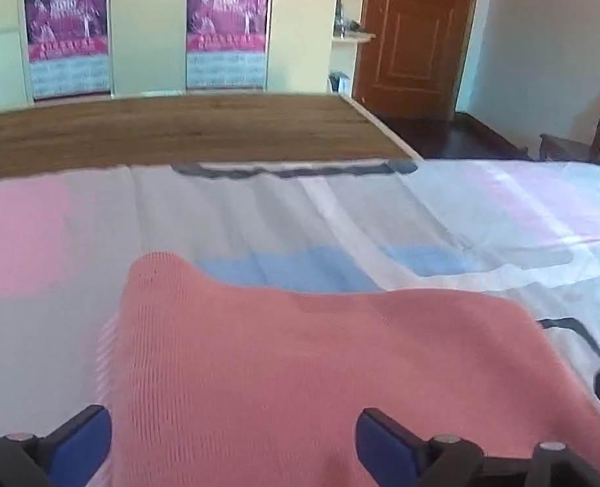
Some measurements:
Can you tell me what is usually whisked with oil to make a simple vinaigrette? Vinegar
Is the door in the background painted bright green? No, the door in the background is brown.
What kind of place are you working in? A room inside a home
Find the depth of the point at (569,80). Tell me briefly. It's about 94 inches away.
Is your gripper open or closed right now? Your gripper is open, with its two fingers spread apart.
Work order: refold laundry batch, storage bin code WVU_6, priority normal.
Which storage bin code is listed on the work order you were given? WVU_6
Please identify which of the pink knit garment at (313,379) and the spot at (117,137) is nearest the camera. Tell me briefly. Looks like the pink knit garment.
